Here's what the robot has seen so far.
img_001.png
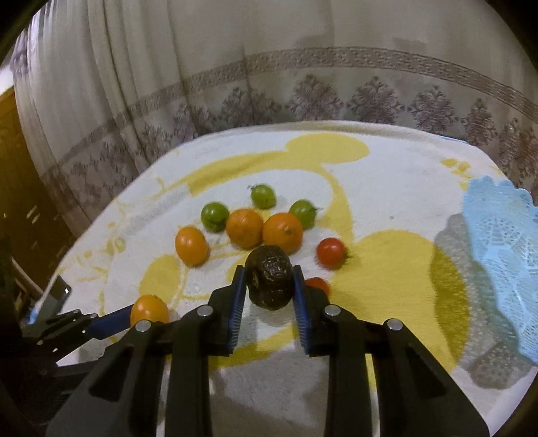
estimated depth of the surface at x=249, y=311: 6.4 inches.
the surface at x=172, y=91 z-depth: 18.5 inches.
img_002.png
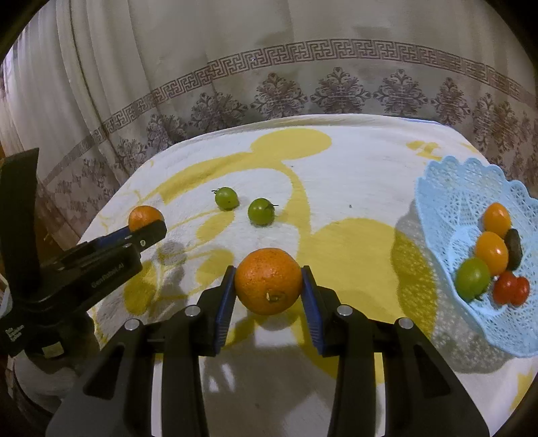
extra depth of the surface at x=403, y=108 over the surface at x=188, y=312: 11.8 inches.
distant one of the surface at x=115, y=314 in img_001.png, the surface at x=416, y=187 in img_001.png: The surface at x=416, y=187 in img_001.png.
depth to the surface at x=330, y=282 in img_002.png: 6.6 inches.
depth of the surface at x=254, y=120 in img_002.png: 19.5 inches.
